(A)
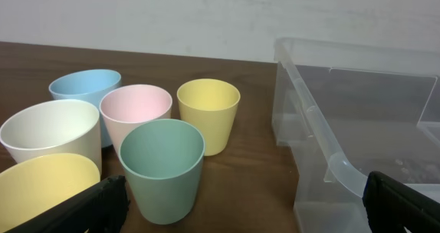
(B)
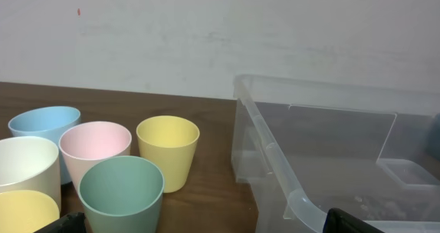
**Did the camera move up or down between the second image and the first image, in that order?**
down

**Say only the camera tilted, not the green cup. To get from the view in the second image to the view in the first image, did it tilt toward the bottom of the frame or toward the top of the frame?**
toward the bottom of the frame

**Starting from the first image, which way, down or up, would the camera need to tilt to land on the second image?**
up

